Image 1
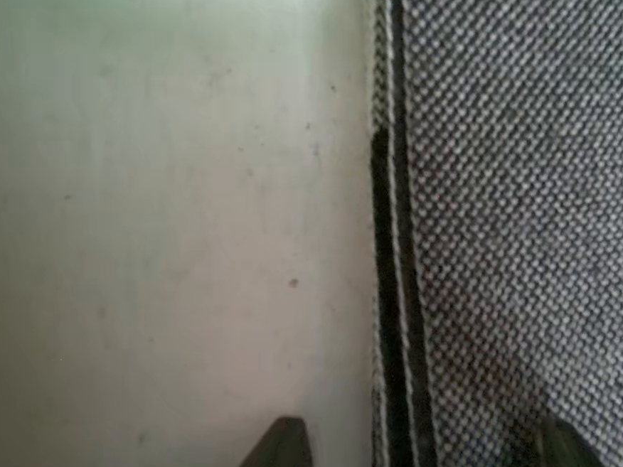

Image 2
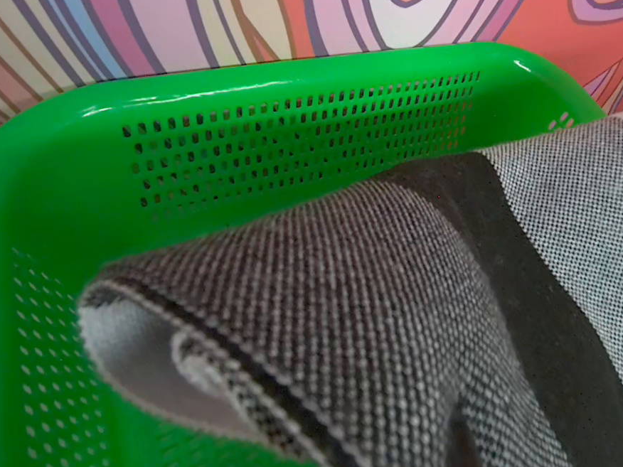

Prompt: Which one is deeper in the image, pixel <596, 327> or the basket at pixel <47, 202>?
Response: the basket at pixel <47, 202>

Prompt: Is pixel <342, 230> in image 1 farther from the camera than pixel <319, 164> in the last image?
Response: no

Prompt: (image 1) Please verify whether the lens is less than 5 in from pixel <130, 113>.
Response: yes

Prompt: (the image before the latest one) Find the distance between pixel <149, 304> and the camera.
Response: 3.9 in

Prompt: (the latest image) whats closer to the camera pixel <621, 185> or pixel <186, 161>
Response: pixel <621, 185>

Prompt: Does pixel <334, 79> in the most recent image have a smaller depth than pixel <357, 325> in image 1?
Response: no

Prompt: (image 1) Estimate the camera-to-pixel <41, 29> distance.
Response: 3.6 in

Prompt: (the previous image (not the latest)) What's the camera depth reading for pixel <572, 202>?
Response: 3.4 in

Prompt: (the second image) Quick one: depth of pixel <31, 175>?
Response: 9.7 in

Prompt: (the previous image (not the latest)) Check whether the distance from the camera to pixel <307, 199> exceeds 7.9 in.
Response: no

